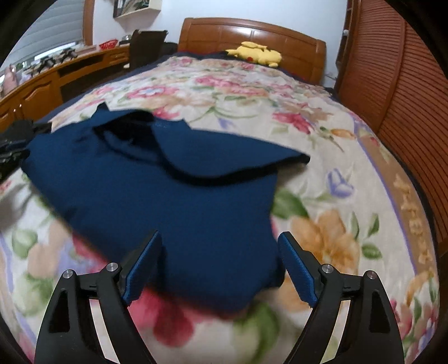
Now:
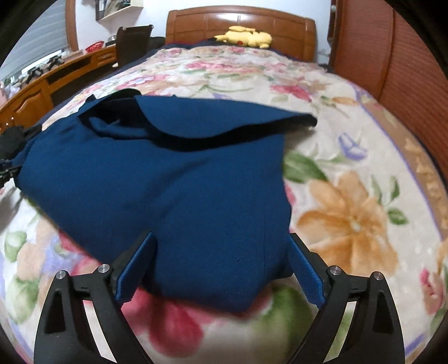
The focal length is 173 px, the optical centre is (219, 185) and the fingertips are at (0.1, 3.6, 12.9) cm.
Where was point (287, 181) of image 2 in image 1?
[273, 216]
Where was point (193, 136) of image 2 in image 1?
[200, 173]
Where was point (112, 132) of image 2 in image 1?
[125, 151]
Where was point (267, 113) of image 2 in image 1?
[266, 153]
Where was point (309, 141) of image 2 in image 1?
[299, 178]
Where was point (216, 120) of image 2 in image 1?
[221, 160]
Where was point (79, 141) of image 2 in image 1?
[91, 153]
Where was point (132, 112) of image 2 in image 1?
[146, 138]
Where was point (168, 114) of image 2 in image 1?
[180, 149]
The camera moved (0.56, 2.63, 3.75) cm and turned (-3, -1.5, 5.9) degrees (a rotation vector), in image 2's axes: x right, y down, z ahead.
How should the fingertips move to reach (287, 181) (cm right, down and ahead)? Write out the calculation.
In image 1: (273, 216)
Lens distortion: too large to triangulate
Depth by eye ≈ 17.8 cm
Right of the camera ≈ 7.5 cm
Down from the camera ≈ -0.4 cm
Offset = (right, down, depth) - fingertips = (7.5, -0.4, 17.8) - (0.1, 3.6, 12.9) = (7.4, -4.0, 4.9) cm
Between the fingers? no
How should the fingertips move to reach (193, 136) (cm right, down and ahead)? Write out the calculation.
In image 1: (200, 173)
Lens distortion: small
Without the rotation = (200, 173) rotated by (3, 1.5, -5.9) degrees = (203, 166)
Shift in y = 166 - 136 = 30 px
Pixels from centre = 166 - 185 = -19 px
Depth = (focal length × move down - pixels from centre × move ahead) / shift = (173 × 2.63 - (-19) × 3.75) / 30 = (454.99 - (-71.25)) / 30 = 526.24 / 30 = 17.5 cm
Right of the camera ≈ -2.7 cm
Down from the camera ≈ -5.1 cm
Offset = (right, down, depth) - fingertips = (-2.7, -5.1, 17.5) - (0.1, 3.6, 12.9) = (-2.8, -8.7, 4.6) cm
Between the fingers? no
